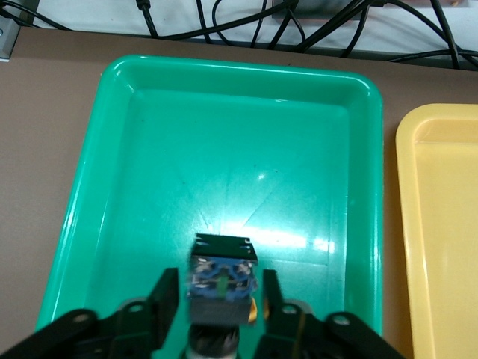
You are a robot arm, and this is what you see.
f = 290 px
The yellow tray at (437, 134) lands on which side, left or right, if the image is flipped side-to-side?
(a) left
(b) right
a

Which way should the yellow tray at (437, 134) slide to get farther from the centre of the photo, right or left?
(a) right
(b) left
a

